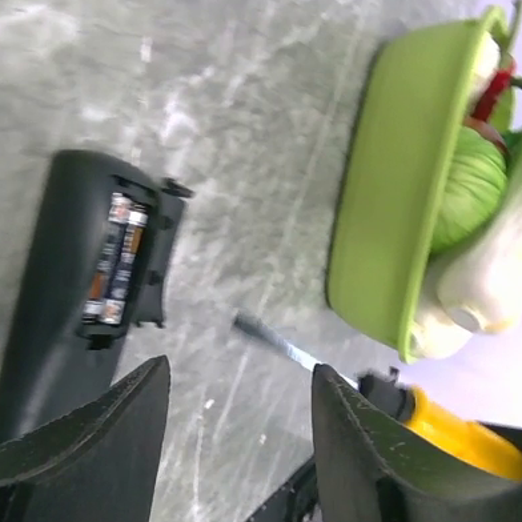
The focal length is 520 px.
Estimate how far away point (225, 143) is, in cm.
25.8
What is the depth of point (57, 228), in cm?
17.0
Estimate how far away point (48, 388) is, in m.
0.179
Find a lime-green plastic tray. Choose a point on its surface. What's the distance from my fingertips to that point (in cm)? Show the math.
Where the fingertips would meet: pixel (239, 373), depth ≈ 14.9 cm
Lime-green plastic tray: pixel (414, 104), depth ≈ 36.1 cm
Forward = object depth - fingertip depth = 36.1 - 14.9 = 21.2 cm
Right of the fingertips ≈ 11.3 cm
Down from the fingertips ≈ -16.1 cm
Total distance = sqrt(forward^2 + right^2 + down^2) = sqrt(21.2^2 + 11.3^2 + (-16.1)^2) = 28.9 cm
